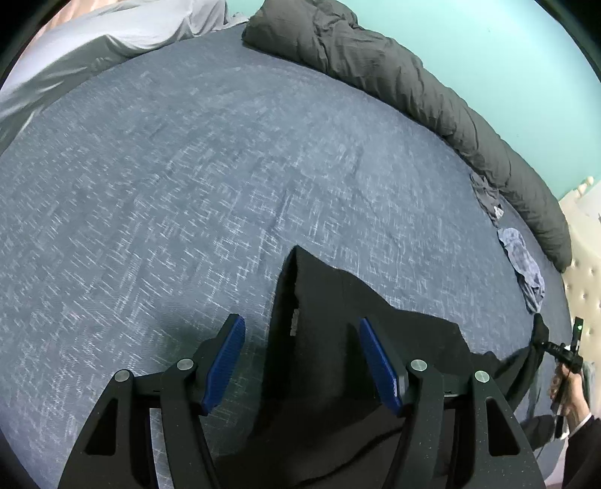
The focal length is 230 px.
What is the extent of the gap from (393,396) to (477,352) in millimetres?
310

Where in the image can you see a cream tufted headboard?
[586, 263]

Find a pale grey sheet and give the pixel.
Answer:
(94, 49)

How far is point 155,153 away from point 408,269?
1.063 ft

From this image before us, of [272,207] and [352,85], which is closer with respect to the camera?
[272,207]

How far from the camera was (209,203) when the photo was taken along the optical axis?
0.203 metres

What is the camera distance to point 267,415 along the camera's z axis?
13.5cm

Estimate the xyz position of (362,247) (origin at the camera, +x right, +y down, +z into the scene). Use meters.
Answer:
(0.067, -0.011, 0.247)

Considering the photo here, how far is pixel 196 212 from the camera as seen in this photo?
19.3cm

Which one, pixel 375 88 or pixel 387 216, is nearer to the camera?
pixel 387 216

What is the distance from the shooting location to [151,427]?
10.4 cm

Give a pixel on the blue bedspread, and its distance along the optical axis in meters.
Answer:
(188,188), 0.201 meters

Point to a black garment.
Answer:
[338,339]

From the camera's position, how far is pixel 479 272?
33.0cm

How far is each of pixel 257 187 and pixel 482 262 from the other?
41.9 centimetres

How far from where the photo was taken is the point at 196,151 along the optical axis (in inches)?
8.90

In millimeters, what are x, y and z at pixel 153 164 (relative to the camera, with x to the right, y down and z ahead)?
(-157, -99, 198)

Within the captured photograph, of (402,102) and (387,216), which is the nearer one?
(387,216)

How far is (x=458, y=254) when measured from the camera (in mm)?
319

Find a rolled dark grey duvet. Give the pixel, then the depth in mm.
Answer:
[413, 83], 435 mm

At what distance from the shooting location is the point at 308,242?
8.84 inches

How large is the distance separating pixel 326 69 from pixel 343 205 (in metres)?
0.464
